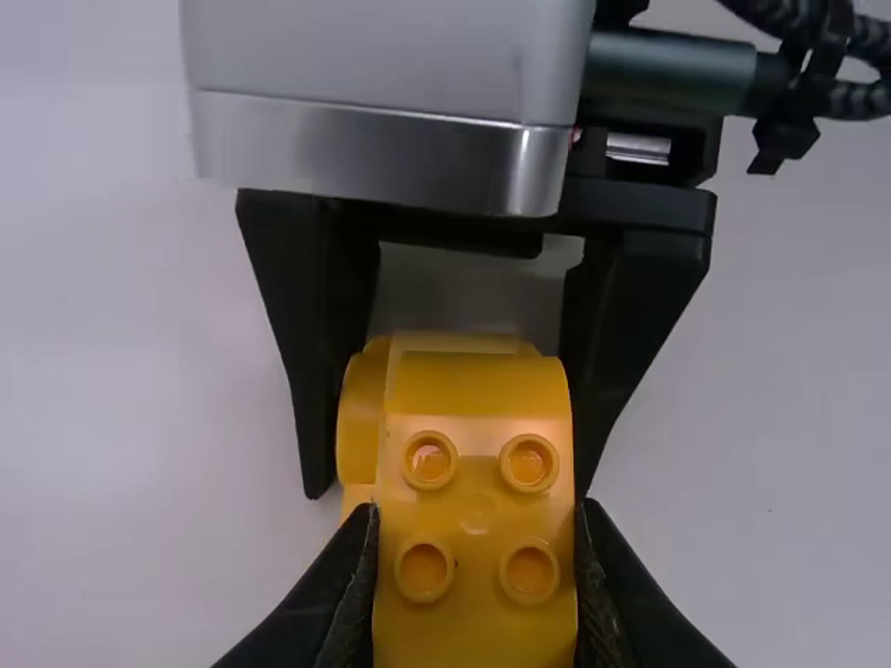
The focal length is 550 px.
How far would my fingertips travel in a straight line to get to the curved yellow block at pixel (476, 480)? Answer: 13 mm
